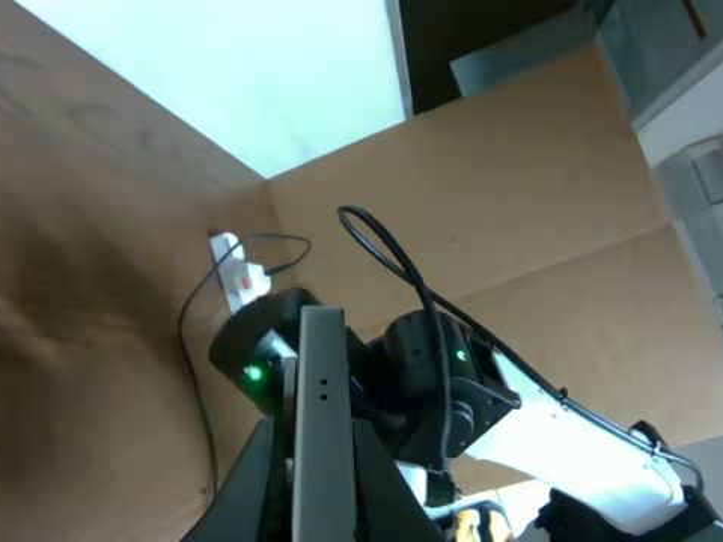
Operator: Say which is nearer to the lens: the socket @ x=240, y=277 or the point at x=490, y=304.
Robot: the socket @ x=240, y=277
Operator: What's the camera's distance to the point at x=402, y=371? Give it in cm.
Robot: 29.1 cm
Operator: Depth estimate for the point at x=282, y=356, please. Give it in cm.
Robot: 27.5 cm
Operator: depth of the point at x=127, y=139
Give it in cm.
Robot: 58.5 cm
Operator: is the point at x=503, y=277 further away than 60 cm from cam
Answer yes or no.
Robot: yes
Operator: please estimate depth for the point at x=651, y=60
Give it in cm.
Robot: 250.8 cm
